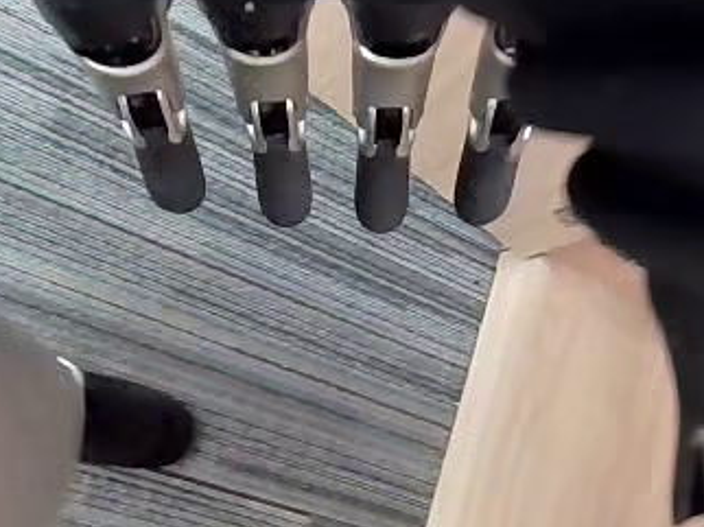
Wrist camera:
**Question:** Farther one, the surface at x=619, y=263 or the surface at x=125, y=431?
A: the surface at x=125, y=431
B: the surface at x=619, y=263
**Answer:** B

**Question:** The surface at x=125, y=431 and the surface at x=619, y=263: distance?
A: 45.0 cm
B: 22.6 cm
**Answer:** A

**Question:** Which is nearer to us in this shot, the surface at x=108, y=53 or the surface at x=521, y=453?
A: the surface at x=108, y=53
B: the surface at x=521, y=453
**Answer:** A

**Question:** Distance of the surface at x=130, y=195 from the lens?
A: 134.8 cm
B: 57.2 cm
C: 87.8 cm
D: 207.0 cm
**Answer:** B

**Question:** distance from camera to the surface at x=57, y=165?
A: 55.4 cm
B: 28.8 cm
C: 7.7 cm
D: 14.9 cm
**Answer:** A

